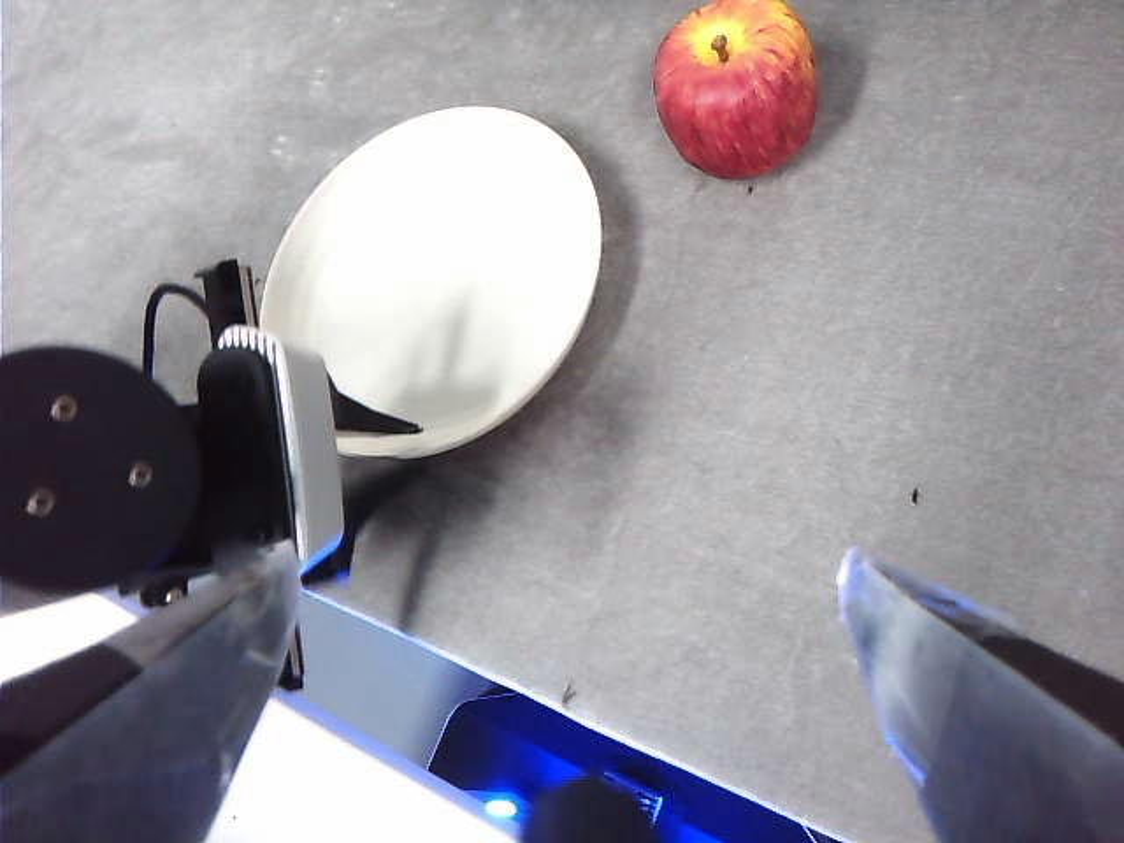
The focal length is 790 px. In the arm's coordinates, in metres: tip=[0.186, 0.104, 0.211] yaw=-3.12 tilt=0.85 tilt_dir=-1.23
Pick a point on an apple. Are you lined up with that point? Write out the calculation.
Apple: pixel (736, 85)
Going straight down, the gripper lands at: (747, 686)
Error right in the picture: about 0.025 m
Error up in the picture: about 0.230 m
Picture right, in the arm's axes = (cos(yaw), sin(yaw)) = (cos(-3.12), sin(-3.12)) = (-1.000, -0.022)
Picture up, in the arm's axes = (-sin(yaw), cos(yaw)) = (0.022, -1.000)
Move = error right * picture right + error up * picture up = 0.025 * (-1.000, -0.022) + 0.230 * (0.022, -1.000) = (-0.020, -0.231) m
New position = tip + move = (0.186, 0.104) + (-0.020, -0.231) = (0.166, -0.127) m
Distance to move = sqrt((-0.020)^2 + (-0.231)^2) = 0.232 m
Lined up (within 0.02 m)? 0.232 >= 0.02, so no
